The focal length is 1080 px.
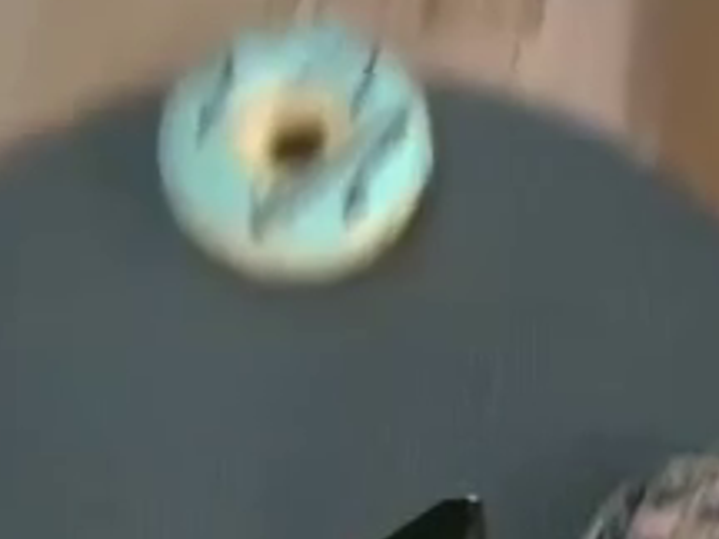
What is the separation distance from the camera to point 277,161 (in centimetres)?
36.3

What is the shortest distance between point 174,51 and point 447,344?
0.154 metres

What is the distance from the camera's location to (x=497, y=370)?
1.137 feet

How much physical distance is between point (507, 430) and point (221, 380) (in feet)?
0.309

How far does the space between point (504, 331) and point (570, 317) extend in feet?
0.073

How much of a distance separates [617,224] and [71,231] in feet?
0.606

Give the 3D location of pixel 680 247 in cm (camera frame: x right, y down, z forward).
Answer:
(10.7, -0.8, 35.1)

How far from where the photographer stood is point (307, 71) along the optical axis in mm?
367

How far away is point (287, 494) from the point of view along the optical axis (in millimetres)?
345

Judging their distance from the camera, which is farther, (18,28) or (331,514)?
(18,28)

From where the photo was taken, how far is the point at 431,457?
0.339 m

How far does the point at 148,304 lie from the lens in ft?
1.252

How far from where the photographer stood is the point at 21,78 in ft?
1.415

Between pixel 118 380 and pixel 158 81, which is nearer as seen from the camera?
pixel 118 380

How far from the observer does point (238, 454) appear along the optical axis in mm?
353

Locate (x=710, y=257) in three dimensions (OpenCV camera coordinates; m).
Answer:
(0.116, -0.005, 0.347)

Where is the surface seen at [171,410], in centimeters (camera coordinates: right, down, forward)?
(-5.7, 4.6, 36.4)

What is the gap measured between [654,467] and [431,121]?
0.147 m

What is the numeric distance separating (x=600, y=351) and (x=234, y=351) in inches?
4.68

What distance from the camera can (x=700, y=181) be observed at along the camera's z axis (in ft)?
1.182

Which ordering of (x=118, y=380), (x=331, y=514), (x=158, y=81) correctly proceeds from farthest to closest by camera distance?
(x=158, y=81)
(x=118, y=380)
(x=331, y=514)

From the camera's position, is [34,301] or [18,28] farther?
[18,28]

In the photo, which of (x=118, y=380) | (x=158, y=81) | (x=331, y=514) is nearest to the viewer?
(x=331, y=514)
